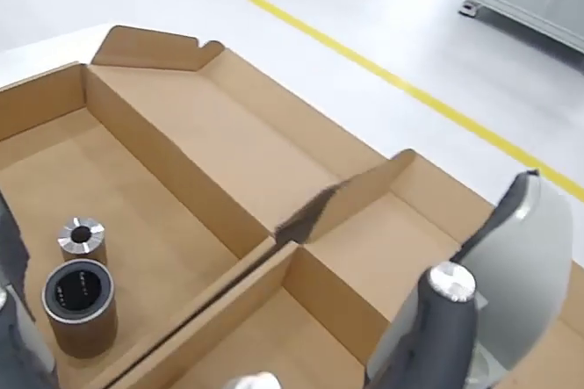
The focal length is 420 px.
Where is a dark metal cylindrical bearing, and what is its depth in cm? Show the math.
Pixel: (79, 294)
Opposite edges: (76, 259), (83, 357)
Apparent size = sqrt((83 - 76)^2 + (357 - 259)^2) = 98 px
Actual size: about 7.8 cm
Depth = focal length * actual size / apparent size = 420 * 7.8 / 98 = 33.4 cm
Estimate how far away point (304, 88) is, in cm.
164.4
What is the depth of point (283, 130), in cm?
58.1
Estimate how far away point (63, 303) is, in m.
0.314
